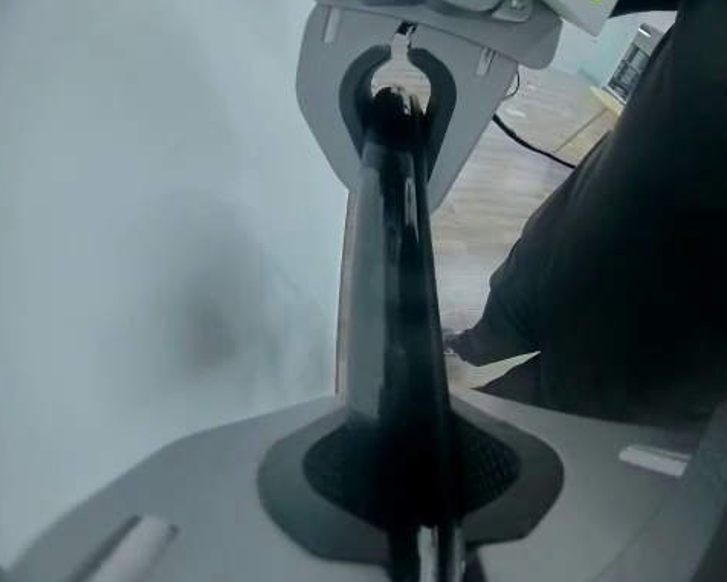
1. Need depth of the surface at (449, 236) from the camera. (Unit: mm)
The camera is 1171 millimetres from the surface at (449, 236).
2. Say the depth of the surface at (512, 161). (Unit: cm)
It's roughly 139.9 centimetres from the lens.
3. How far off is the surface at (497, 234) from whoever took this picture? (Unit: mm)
Around 1163 millimetres.
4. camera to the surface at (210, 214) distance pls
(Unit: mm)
The camera is 241 millimetres from the surface at (210, 214).
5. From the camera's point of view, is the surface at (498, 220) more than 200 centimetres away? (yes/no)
no
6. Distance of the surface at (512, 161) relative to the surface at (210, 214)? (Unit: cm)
199.3 centimetres
